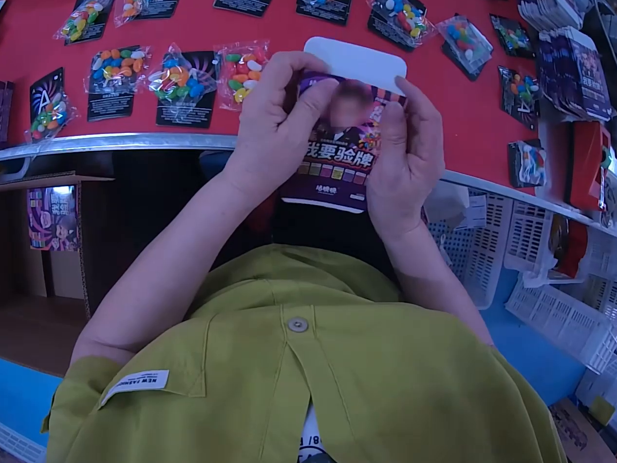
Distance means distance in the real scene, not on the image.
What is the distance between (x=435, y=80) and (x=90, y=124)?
15.84 inches

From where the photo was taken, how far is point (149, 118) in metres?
0.267

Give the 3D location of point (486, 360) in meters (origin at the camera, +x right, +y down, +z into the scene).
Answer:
(0.132, 0.090, 0.176)

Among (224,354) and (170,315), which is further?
(170,315)

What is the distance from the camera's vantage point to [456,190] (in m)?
0.992

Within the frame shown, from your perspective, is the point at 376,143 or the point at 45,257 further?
the point at 45,257

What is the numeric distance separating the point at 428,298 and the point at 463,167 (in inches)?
6.67

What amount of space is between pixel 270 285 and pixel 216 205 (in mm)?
82

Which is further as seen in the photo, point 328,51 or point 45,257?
point 45,257

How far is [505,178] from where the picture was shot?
1.118ft

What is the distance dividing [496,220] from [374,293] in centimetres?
91.7

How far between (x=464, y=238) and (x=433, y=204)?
23.9 centimetres

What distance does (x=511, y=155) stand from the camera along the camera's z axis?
335mm

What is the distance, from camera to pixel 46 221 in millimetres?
560

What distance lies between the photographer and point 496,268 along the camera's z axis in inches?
36.86

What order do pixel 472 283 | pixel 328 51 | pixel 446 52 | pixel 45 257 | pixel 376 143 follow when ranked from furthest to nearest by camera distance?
pixel 472 283, pixel 45 257, pixel 446 52, pixel 376 143, pixel 328 51

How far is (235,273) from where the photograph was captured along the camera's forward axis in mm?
301

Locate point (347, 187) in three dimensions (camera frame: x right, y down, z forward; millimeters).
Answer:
(36, -40, 274)

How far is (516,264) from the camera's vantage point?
2.803 ft

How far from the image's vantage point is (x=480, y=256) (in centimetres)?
102.6

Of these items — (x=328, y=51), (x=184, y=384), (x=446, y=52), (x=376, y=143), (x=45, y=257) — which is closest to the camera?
(x=184, y=384)

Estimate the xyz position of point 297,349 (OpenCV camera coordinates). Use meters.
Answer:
(-0.006, 0.072, 0.173)

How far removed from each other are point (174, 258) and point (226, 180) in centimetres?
7.6
